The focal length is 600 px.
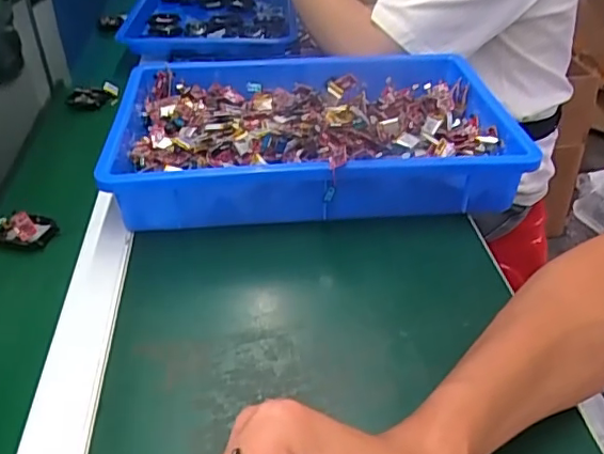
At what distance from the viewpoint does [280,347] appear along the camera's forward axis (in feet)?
1.349

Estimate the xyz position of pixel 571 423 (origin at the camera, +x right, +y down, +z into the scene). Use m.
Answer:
(0.159, 0.116, 0.353)

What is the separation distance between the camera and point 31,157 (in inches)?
27.74

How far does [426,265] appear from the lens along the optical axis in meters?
0.484

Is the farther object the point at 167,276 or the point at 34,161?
the point at 34,161

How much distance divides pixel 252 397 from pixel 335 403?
0.174 ft

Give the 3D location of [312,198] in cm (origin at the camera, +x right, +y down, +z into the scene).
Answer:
(0.8, -2.4, 49.9)

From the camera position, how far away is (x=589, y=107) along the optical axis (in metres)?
1.412

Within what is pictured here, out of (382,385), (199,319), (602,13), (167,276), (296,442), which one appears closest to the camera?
(296,442)

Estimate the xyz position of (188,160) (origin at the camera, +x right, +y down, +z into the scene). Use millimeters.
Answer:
(-101, -59, 530)

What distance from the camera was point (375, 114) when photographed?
609 mm

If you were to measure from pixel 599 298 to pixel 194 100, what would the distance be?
0.430m

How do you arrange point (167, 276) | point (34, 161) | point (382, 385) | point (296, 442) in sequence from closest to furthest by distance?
point (296, 442) → point (382, 385) → point (167, 276) → point (34, 161)

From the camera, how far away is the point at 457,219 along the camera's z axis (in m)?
0.527

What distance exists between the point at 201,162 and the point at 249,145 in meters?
0.048

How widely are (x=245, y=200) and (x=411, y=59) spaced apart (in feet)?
0.942

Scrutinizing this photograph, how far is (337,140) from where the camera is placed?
53.5 cm

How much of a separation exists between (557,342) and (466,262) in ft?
0.483

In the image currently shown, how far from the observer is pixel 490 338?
347mm

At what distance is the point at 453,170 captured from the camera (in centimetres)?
49.6

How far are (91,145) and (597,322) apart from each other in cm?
58.5

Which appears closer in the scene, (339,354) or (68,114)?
(339,354)

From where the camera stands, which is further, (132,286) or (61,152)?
(61,152)
